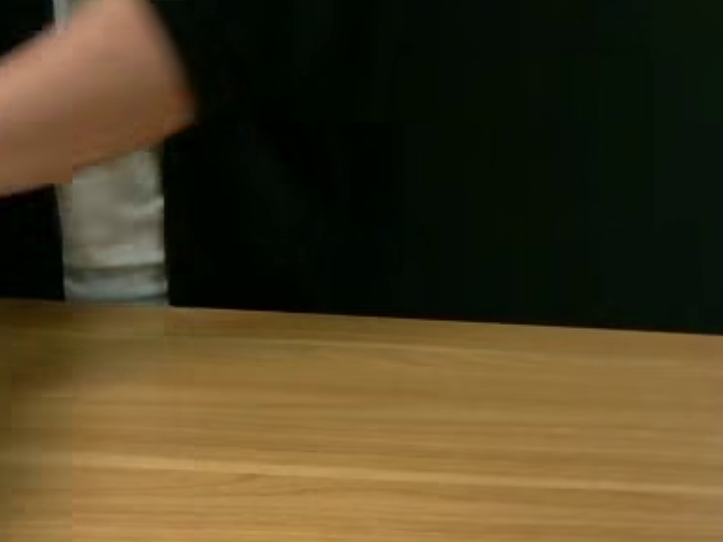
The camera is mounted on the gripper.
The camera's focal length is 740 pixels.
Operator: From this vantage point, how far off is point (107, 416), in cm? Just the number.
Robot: 45.9
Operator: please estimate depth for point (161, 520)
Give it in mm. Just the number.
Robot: 370
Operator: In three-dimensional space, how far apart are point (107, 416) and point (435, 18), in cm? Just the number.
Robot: 49.6
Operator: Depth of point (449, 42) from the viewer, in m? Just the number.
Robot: 0.750
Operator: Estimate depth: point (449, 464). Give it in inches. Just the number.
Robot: 17.3
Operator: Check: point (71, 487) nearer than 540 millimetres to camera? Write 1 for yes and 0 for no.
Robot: 1
